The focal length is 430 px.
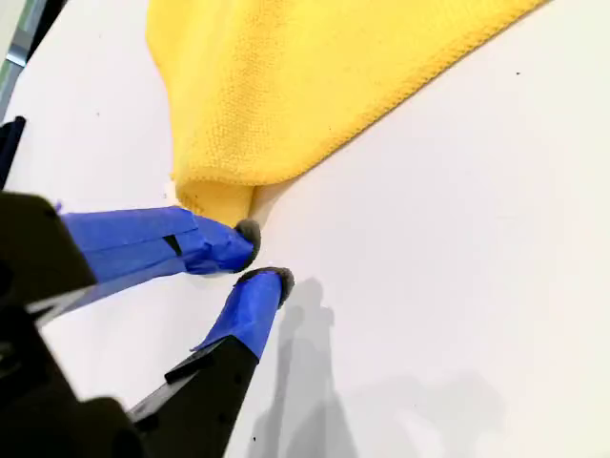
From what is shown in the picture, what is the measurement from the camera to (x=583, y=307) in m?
0.10

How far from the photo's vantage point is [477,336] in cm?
11.9

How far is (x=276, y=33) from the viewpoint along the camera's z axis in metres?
0.19

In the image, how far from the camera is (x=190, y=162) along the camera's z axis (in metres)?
0.18

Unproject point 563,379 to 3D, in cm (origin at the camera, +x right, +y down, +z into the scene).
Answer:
(6.1, 3.6, 10.3)

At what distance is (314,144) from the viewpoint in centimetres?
17.6

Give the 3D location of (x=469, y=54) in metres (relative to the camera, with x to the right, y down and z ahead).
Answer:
(0.053, -0.057, 0.142)

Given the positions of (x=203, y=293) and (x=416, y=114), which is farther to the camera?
(x=203, y=293)

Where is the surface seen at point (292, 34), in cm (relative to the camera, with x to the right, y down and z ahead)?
(-0.7, -8.3, 18.5)

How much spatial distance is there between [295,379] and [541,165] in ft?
0.36

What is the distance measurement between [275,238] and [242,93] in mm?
63

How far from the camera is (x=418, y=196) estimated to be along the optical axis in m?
0.14

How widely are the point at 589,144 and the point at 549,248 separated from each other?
0.093 feet

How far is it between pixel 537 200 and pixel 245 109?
0.12 meters

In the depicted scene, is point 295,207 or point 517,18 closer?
point 517,18

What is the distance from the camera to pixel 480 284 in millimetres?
121

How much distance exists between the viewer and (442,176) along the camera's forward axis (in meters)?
0.14

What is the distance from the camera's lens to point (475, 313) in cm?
12.1

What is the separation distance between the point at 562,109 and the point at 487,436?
0.09 meters

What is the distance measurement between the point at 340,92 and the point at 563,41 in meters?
0.08

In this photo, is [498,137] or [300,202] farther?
[300,202]
